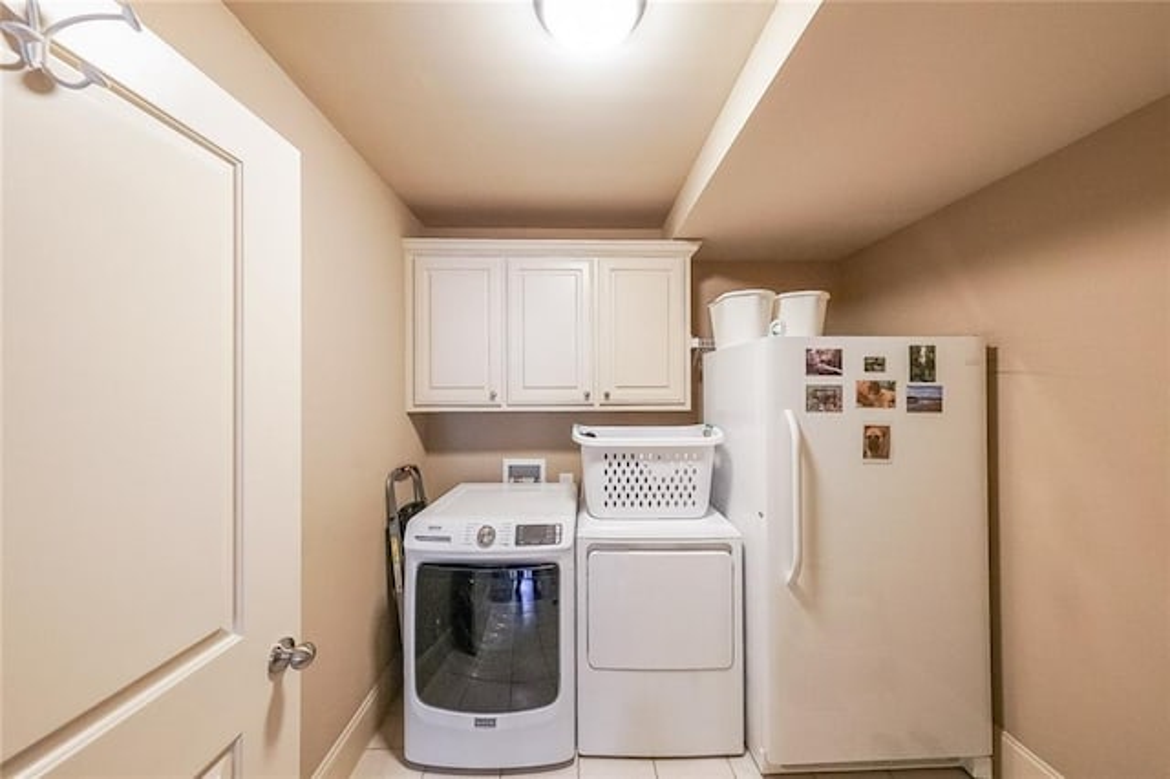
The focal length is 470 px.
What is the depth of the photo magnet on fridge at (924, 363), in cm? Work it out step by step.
Edge pixels: (922, 344), (922, 382)
Real span: about 13.6 cm
Span in the image = 382 - 344 = 38 px
Distance from the camera = focal length * real span / span in the image = 470 * 13.6 / 38 = 168.2 cm
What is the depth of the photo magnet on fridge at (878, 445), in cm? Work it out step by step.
Edge pixels: (876, 424), (876, 461)
Real span: about 13.0 cm
Span in the image = 461 - 424 = 37 px
Distance from the camera = focal length * real span / span in the image = 470 * 13.0 / 37 = 165.1 cm
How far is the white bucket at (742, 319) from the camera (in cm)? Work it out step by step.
Edge pixels: (709, 314), (773, 314)
Real span: about 29.5 cm
Span in the image = 773 - 709 = 64 px
Distance from the camera = focal length * real span / span in the image = 470 * 29.5 / 64 = 216.6 cm
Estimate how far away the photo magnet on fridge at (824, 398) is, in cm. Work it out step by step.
Edge pixels: (805, 398), (843, 398)
Real span: about 13.3 cm
Span in the image = 843 - 805 = 38 px
Distance from the camera = focal length * real span / span in the image = 470 * 13.3 / 38 = 164.5 cm
